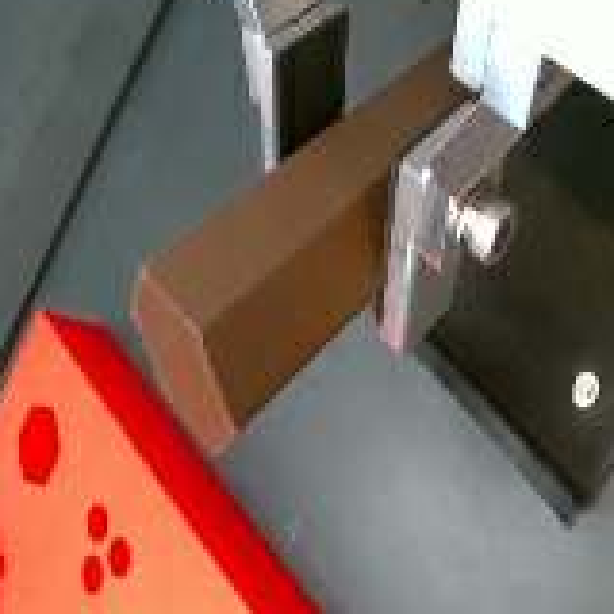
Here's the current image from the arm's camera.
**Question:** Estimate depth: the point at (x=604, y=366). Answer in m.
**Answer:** Its depth is about 0.245 metres.

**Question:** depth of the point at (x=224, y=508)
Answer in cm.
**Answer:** About 31.3 centimetres.

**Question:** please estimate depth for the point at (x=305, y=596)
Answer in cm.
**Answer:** Close to 29.7 centimetres.

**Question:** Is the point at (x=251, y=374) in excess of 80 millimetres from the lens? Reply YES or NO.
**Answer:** YES

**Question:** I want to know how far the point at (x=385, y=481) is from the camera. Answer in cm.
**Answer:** Roughly 28.9 centimetres from the viewpoint.

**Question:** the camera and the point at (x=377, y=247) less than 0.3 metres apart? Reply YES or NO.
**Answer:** YES

